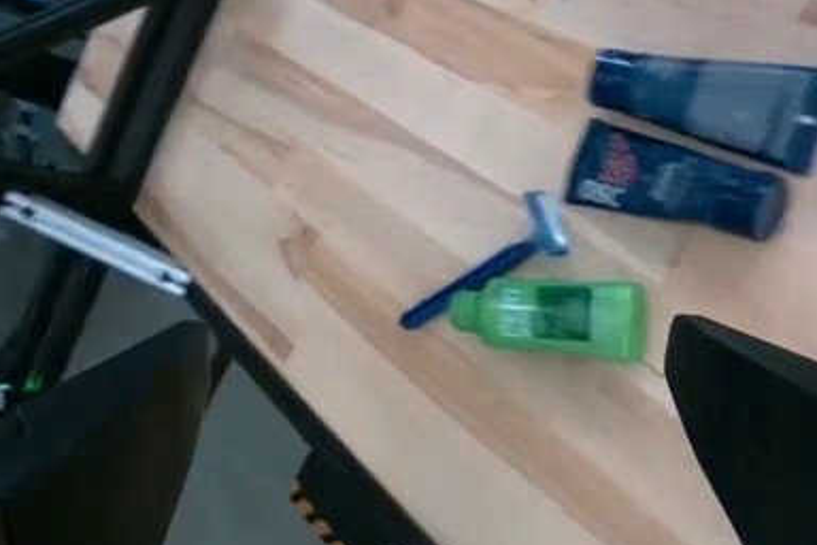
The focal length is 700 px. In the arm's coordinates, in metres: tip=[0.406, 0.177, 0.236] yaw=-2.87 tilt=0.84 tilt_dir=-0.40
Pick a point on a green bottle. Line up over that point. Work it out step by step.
Green bottle: pixel (535, 316)
Spot straight below the gripper: (797, 338)
Offset right in the picture ≈ -0.106 m
Offset up in the picture ≈ 0.010 m
Picture right, in the arm's axes = (cos(yaw), sin(yaw)) = (cos(-2.87), sin(-2.87)) = (-0.963, -0.268)
Picture up, in the arm's axes = (-sin(yaw), cos(yaw)) = (0.268, -0.963)
Move = offset right × picture right + offset up × picture up = -0.106 × (-0.963, -0.268) + 0.010 × (0.268, -0.963) = (0.105, 0.019) m
Goal = tip + move = (0.406, 0.177) + (0.105, 0.019) = (0.511, 0.196) m
Length of the move = √(0.105² + 0.019²) = 0.107 m
Lined up before the move (within 0.02 m)? 0.107 ≥ 0.02, so no
